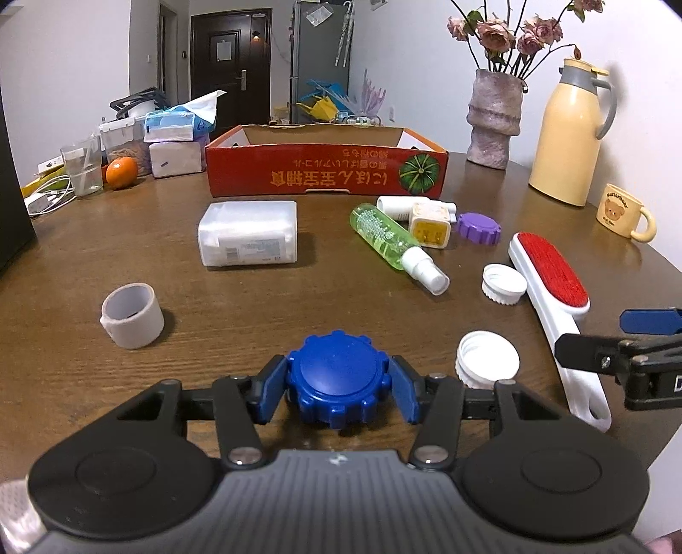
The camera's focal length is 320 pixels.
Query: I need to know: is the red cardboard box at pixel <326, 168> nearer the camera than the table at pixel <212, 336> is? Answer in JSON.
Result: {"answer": false}
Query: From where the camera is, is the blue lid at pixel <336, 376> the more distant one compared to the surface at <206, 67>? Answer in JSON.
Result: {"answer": false}
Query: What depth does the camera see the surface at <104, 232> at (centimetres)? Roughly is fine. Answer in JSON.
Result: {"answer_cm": 32}
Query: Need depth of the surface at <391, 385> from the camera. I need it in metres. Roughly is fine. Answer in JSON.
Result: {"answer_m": 0.14}
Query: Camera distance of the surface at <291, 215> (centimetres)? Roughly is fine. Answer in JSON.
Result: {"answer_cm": 27}
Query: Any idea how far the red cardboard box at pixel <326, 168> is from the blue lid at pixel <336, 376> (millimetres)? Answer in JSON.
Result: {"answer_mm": 319}
